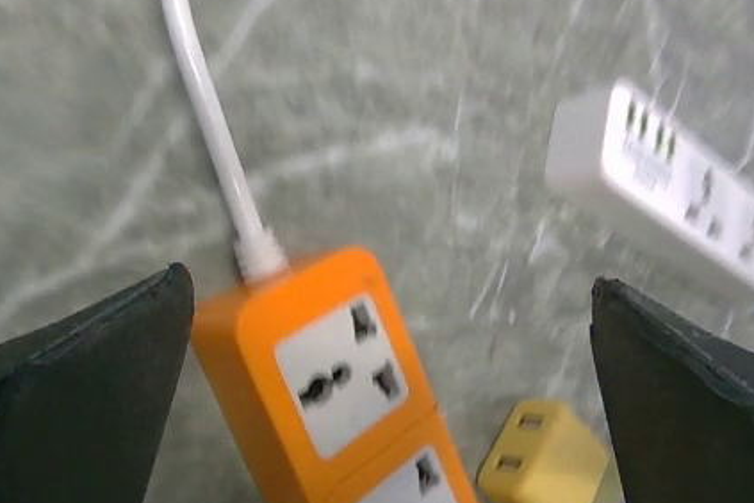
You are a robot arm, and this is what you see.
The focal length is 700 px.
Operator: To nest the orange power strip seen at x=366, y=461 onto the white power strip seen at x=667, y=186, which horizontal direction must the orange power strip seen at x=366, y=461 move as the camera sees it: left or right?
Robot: right
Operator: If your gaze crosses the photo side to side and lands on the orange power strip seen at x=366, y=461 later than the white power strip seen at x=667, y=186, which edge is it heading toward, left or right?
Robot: left
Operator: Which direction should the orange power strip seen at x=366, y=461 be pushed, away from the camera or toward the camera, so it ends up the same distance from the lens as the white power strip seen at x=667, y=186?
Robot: away from the camera
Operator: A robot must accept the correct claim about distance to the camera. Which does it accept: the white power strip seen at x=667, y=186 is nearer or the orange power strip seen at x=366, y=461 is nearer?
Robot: the orange power strip is nearer
